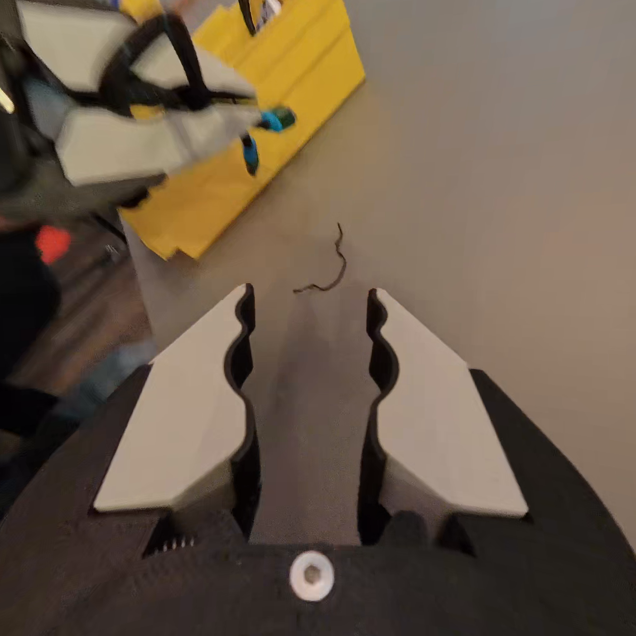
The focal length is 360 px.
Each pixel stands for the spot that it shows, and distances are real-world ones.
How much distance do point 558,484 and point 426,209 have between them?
221 mm

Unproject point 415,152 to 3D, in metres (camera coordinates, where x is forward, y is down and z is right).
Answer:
(0.292, -0.130, 0.076)

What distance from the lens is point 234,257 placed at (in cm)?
35.5

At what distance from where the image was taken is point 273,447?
0.736ft

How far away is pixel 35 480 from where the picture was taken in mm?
64

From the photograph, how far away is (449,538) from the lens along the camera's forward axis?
0.209 feet

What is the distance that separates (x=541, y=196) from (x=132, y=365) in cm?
39.0

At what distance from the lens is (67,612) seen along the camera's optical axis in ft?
0.154

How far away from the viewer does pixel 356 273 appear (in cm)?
26.1

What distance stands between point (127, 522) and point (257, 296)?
0.835ft

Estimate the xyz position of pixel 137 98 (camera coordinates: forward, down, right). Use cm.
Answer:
(16.0, -9.6, -7.9)

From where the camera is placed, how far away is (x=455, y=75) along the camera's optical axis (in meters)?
0.313

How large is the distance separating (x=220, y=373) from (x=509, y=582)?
68 millimetres

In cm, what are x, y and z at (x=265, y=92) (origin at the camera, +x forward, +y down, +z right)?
(33.6, -20.5, -4.8)

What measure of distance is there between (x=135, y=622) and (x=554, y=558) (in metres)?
0.060

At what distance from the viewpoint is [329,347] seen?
0.241 metres

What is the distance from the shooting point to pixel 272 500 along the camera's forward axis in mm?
207
